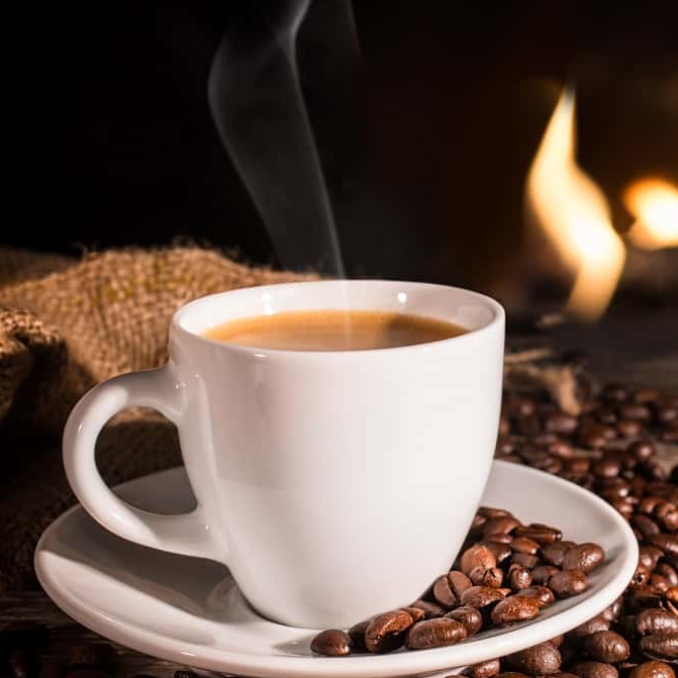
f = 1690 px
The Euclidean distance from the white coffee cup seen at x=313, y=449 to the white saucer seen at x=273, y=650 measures 4.2 centimeters.
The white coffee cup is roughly 8.5 centimeters across.
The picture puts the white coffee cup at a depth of 32.1 centimeters.
